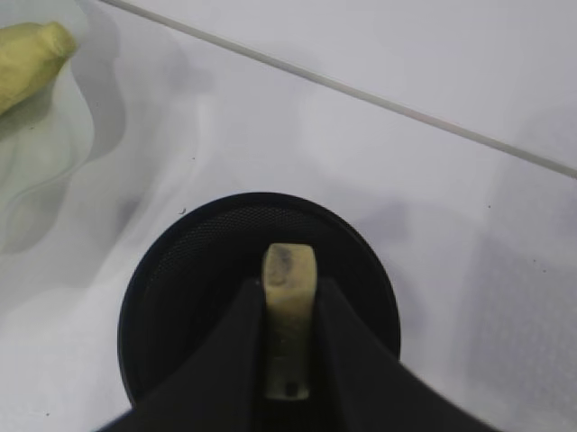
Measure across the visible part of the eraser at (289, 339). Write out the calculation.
Physical size ≈ 3.8 cm
Opposite edges: (289, 244), (289, 400)
Size in the image = 400 - 244 = 156 px
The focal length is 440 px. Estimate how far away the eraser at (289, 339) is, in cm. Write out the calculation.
Distance = focal length · physical size / size in the image = 440 · 3.8 / 156 = 10.7 cm
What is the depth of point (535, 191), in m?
0.256
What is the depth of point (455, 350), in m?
0.226
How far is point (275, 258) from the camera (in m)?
0.111
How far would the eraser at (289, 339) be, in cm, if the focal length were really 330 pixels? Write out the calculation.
Distance = focal length · physical size / size in the image = 330 · 3.8 / 156 = 8.0 cm
